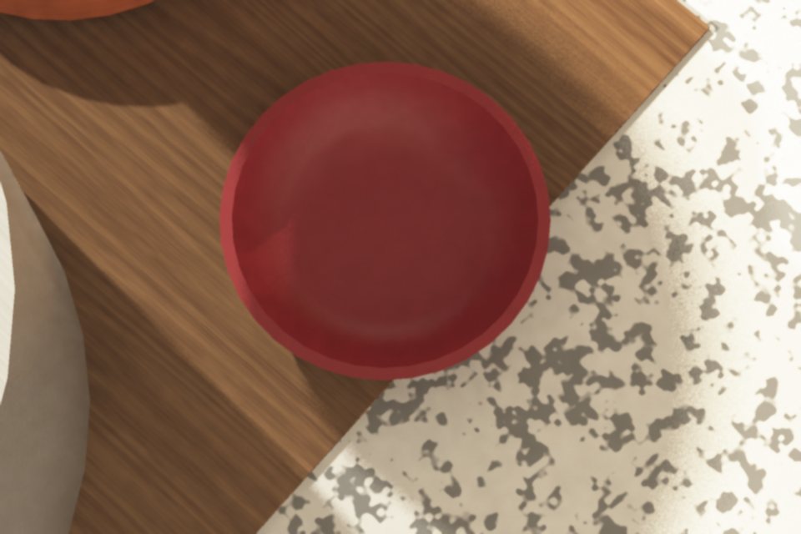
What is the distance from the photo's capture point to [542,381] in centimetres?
50.5

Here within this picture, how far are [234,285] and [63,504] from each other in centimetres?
6.6

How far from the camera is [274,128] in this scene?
0.502 meters

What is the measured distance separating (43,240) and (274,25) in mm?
95

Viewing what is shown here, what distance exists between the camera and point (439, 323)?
50.0 cm

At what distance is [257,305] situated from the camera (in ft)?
1.603

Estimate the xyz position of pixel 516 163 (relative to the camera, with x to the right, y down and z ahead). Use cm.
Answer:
(2.9, -2.5, 50.0)

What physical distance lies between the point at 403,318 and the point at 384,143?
0.046 metres

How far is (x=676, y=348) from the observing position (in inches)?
19.96

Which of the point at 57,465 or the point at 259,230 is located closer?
the point at 57,465

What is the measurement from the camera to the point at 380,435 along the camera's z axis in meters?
0.502

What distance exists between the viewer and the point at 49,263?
46.5 cm

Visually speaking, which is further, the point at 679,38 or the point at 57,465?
the point at 679,38

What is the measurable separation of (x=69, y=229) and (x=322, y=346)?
0.074 meters

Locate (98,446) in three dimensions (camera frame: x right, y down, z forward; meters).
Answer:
(-0.074, 0.044, 0.499)

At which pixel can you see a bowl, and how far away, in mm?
[385, 220], 509 mm

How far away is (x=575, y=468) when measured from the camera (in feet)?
1.639
